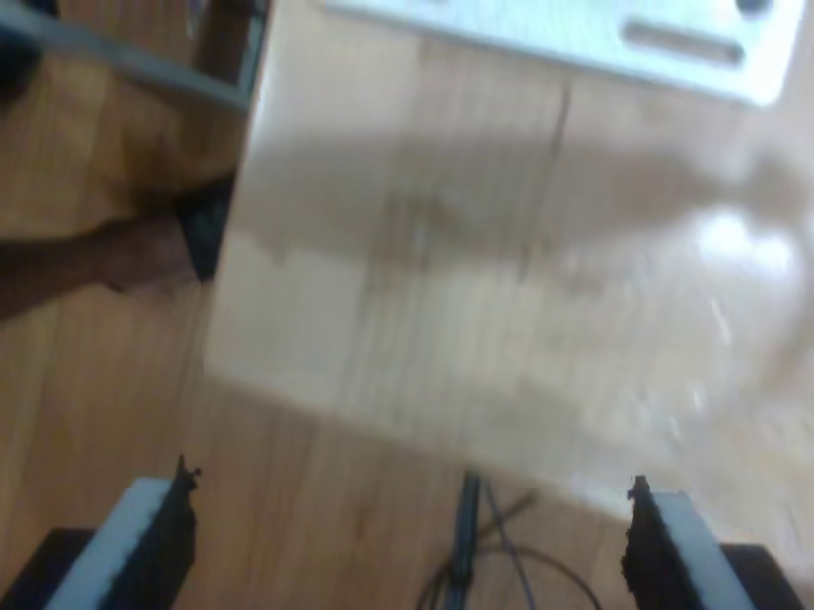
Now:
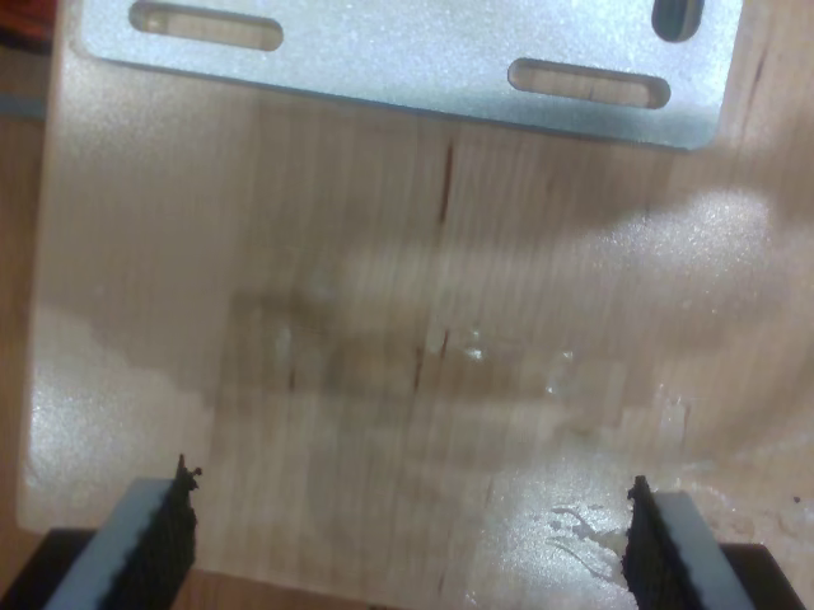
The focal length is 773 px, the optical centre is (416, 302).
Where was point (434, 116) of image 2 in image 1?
[557, 64]
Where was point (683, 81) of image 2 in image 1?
[755, 46]
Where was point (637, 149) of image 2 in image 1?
[716, 99]
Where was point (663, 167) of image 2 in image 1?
[735, 114]
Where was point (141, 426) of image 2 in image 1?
[306, 293]
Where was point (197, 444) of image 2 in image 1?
[346, 311]
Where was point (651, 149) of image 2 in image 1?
[727, 100]
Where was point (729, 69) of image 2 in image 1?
[793, 41]
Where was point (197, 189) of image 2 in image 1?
[369, 112]
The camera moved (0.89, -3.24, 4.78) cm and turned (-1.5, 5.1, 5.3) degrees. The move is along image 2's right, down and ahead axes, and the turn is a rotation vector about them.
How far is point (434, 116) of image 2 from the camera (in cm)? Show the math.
Match in image 1: (557, 64)
Lens distortion: small
With the camera's turn undone = (557, 64) rotated by (1.5, -5.1, -5.3) degrees = (465, 36)
Parallax in y = 36 - 116 = -80 px
Pixels from centre = 36 - 302 = -266 px
Depth = (focal length · move down - pixels from centre · move ahead) / parallax = (773 · (-3.24) - (-266) · 4.78) / (-80) = (-2504.52 - (-1271.48)) / (-80) = -1233.04 / (-80) = 15.4 cm
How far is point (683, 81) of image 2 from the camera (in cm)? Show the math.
Match in image 1: (755, 46)
Lens distortion: small
With the camera's turn undone = (755, 46) rotated by (1.5, -5.1, -5.3) degrees = (654, 6)
Parallax in y = 6 - 81 = -75 px
Pixels from centre = 6 - 302 = -296 px
Depth = (focal length · move down - pixels from centre · move ahead) / parallax = (773 · (-3.24) - (-296) · 4.78) / (-75) = (-2504.52 - (-1414.88)) / (-75) = -1089.64 / (-75) = 14.5 cm
